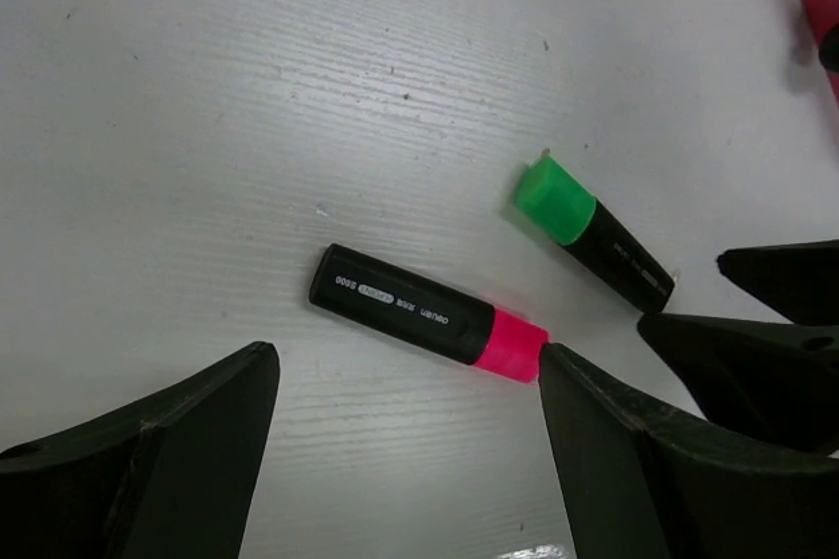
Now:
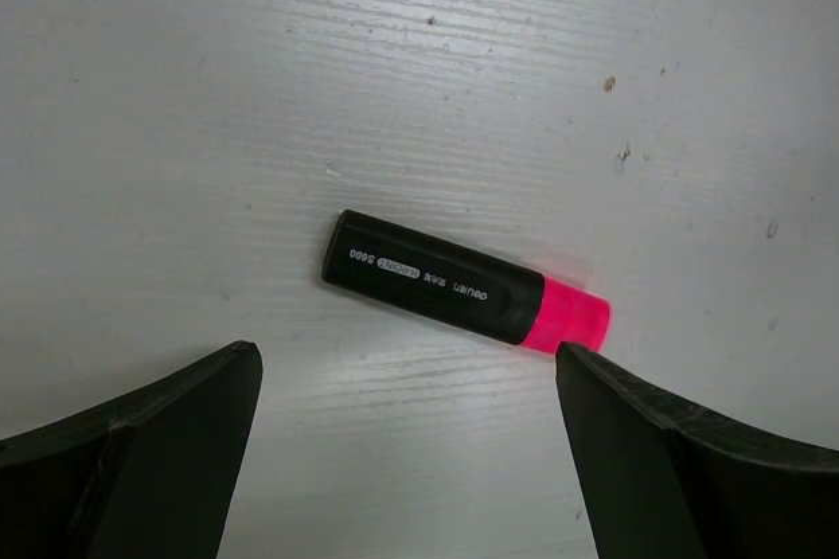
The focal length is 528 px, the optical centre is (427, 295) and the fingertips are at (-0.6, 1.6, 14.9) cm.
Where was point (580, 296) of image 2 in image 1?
[524, 325]
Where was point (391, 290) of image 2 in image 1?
[368, 313]
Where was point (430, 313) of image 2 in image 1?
[400, 335]
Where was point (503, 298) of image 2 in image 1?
[461, 324]
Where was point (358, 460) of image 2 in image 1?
[331, 469]
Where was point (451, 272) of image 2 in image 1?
[419, 299]
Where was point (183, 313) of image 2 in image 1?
[185, 328]
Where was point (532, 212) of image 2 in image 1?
[483, 254]
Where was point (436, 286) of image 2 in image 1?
[406, 311]
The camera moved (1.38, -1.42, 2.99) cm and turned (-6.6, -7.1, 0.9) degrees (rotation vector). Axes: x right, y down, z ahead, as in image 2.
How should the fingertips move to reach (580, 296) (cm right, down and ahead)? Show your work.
Match in image 1: (524, 325)
Lens distortion: small
Corrected for the turn = (524, 325) rotated by (6.6, 7.1, -0.9) degrees = (594, 262)
Shift in y = 262 - 296 = -34 px
Pixels from centre = 262 - 295 = -33 px
Depth = (focal length * move down - pixels from centre * move ahead) / shift = (528 * (-1.42) - (-33) * 2.99) / (-34) = (-749.76 - (-98.67)) / (-34) = -651.09 / (-34) = 19.1 cm
Right of the camera = (x - centre x) * depth / focal length = (580 - 427) * 19.1 / 528 = 5.5 cm
Down from the camera = (y - centre y) * depth / focal length = (296 - 295) * 19.1 / 528 = 0.0 cm
Offset = (right, down, depth) - fingertips = (5.5, 0.0, 19.1) - (-0.6, 1.6, 14.9) = (6.1, -1.6, 4.2) cm
If I closed now, would that point be between the fingertips? no
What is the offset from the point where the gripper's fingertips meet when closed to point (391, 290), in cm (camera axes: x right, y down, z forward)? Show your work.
Match in image 1: (368, 313)
Lens distortion: small
Corrected for the turn = (368, 313) rotated by (6.6, 7.1, -0.9) degrees = (433, 252)
Shift in x = 433 - 391 = 42 px
Pixels from centre = 433 - 427 = 6 px
Depth = (focal length * move right - pixels from centre * move ahead) / shift = (528 * 1.38 - 6 * 2.99) / 42 = (728.64 - 17.94) / 42 = 710.7 / 42 = 16.9 cm
Right of the camera = (x - centre x) * depth / focal length = (391 - 427) * 16.9 / 528 = -1.2 cm
Down from the camera = (y - centre y) * depth / focal length = (290 - 295) * 16.9 / 528 = -0.2 cm
Offset = (right, down, depth) - fingertips = (-1.2, -0.2, 16.9) - (-0.6, 1.6, 14.9) = (-0.6, -1.8, 2.0) cm
If I closed now, would that point be between the fingertips? no
